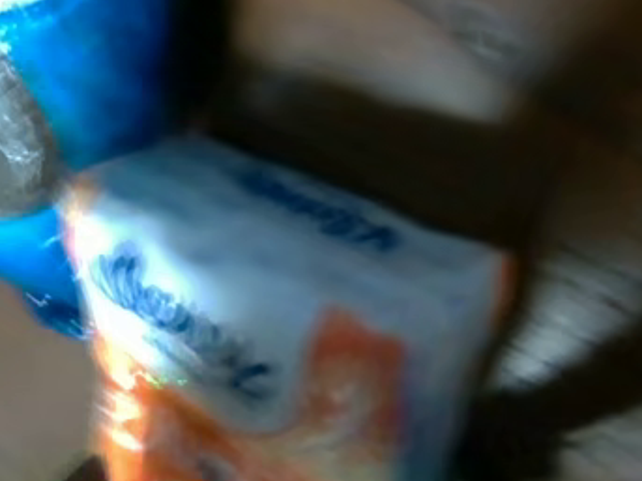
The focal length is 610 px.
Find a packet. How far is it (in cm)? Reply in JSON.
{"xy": [292, 313], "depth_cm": 6.6}
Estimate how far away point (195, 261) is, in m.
0.069
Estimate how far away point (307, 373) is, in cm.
6.7
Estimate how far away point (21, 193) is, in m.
0.080
